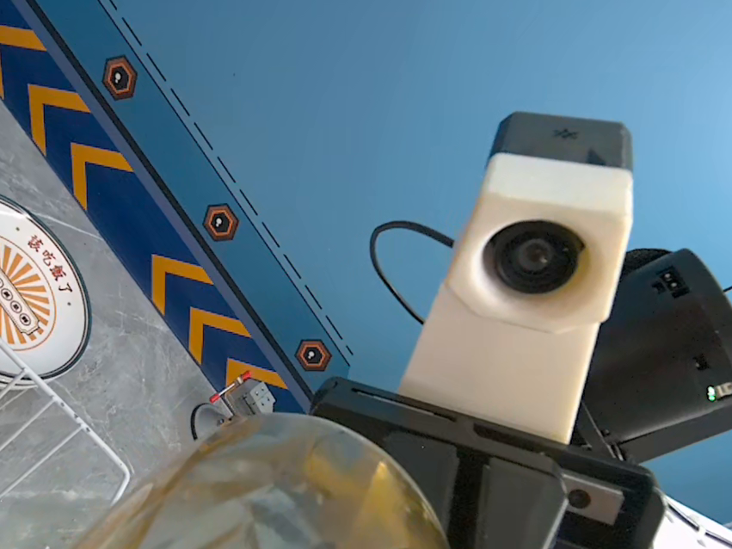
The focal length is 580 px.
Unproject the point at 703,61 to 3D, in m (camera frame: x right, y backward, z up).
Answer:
(0.271, -0.607, 0.161)

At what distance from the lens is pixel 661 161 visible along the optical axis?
63.3 cm

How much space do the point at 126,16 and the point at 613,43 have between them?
48.2 cm

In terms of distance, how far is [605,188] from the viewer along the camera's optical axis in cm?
14.7

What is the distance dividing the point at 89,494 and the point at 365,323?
1.233ft

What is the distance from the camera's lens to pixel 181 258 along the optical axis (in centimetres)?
72.3

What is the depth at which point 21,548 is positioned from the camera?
37.6 centimetres

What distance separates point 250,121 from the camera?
66.2cm

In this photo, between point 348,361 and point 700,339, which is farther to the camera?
point 348,361

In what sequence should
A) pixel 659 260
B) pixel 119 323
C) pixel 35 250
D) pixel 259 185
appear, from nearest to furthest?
pixel 659 260 → pixel 35 250 → pixel 119 323 → pixel 259 185

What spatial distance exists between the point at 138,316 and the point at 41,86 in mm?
298

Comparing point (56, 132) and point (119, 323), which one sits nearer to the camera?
point (119, 323)

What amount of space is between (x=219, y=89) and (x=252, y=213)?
0.13m

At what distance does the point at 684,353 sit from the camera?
0.24 m

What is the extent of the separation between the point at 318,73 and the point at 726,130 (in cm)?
36.5

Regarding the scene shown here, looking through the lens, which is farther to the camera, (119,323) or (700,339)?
(119,323)

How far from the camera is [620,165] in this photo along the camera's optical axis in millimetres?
154

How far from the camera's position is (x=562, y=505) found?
6.30 inches

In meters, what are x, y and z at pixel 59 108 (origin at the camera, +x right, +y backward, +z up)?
(-0.381, -0.682, 0.196)

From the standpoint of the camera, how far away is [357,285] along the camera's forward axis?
70.7 centimetres

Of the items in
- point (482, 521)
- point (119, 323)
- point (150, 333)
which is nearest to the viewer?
point (482, 521)

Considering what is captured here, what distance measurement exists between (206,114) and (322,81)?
0.14 m

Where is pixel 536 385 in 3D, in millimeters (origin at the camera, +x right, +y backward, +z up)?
(45, -177, -30)
